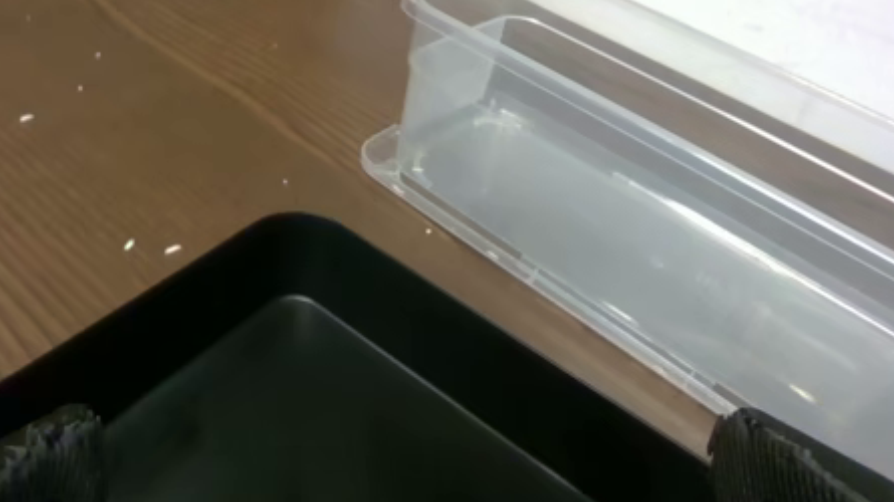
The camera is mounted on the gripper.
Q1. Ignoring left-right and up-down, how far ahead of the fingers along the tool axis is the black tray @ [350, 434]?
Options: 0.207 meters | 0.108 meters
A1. 0.108 meters

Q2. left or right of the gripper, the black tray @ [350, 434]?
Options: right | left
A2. left

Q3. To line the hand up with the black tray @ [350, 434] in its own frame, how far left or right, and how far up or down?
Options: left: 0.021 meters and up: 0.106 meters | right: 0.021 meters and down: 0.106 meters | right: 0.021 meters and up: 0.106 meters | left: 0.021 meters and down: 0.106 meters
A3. left: 0.021 meters and down: 0.106 meters

